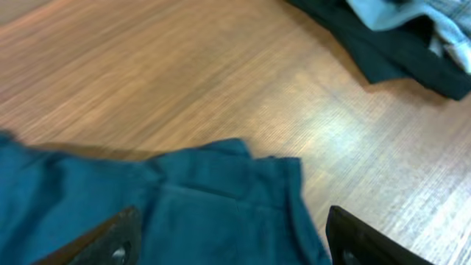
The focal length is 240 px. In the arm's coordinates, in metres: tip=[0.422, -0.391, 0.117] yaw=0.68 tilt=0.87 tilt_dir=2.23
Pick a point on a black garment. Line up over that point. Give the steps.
Black garment: at (391, 54)
Going straight down, the gripper lands at: (231, 226)
Gap right in the picture ≈ 0.174 m
Gap up in the picture ≈ 0.177 m
Picture right, in the arm's axes = (cos(yaw), sin(yaw)) = (cos(0.68), sin(0.68)) = (0.778, 0.629)
Picture up, in the arm's axes = (-sin(yaw), cos(yaw)) = (-0.629, 0.778)
Move = gap right · picture right + gap up · picture up = 0.174 · (0.778, 0.629) + 0.177 · (-0.629, 0.778) = (0.024, 0.247) m
Target = tip + move = (0.422, -0.391) + (0.024, 0.247) = (0.446, -0.144) m
Length of the move = √(0.024² + 0.247²) = 0.248 m
Lined up before the move (within 0.02 m)? 0.248 ≥ 0.02, so no
